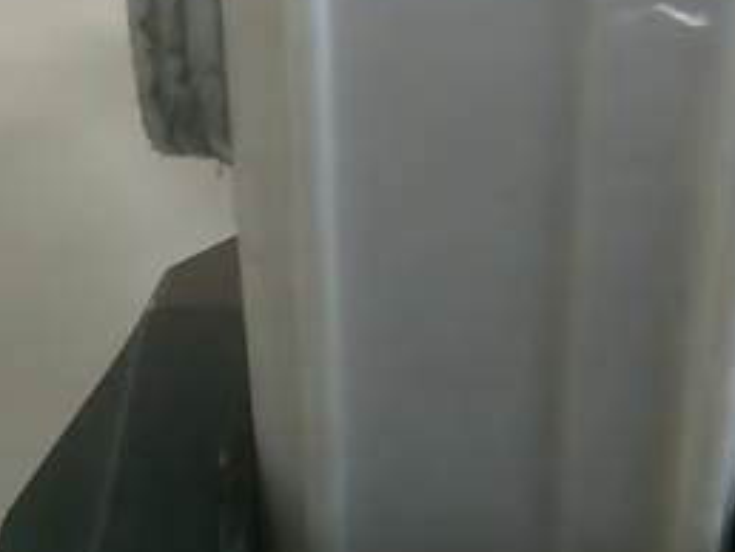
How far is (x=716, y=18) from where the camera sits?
0.058 metres

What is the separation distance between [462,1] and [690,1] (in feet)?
0.038

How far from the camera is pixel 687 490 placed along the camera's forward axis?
0.062 m

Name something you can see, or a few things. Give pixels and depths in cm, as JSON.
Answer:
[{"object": "box", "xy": [511, 217], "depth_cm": 5.9}]

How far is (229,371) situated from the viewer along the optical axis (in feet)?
0.224

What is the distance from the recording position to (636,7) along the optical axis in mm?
57

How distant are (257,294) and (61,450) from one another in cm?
1.4

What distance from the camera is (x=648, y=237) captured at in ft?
0.193

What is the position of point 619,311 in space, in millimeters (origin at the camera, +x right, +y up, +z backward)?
(13, -2, -59)

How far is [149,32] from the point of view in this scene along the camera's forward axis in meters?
0.067

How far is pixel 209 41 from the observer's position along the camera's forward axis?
2.53 inches

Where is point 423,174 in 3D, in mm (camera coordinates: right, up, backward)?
(3, 5, -58)

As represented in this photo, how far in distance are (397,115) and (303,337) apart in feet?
0.041

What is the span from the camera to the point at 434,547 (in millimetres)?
62

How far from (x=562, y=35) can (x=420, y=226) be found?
0.040ft
